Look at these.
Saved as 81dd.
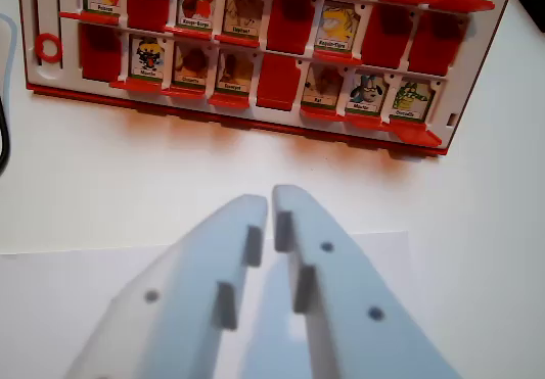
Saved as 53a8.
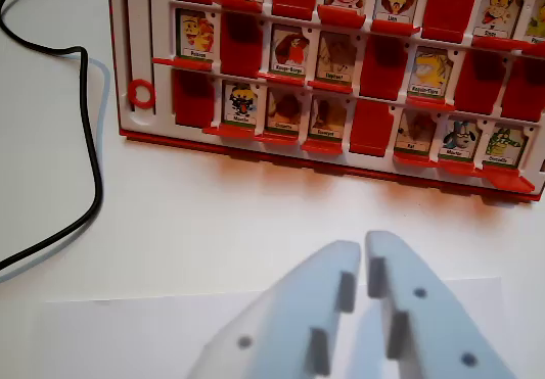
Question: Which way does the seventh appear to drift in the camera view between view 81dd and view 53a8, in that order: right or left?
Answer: right

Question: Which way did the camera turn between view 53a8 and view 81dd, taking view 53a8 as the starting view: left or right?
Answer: right

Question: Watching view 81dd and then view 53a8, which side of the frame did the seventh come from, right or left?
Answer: left

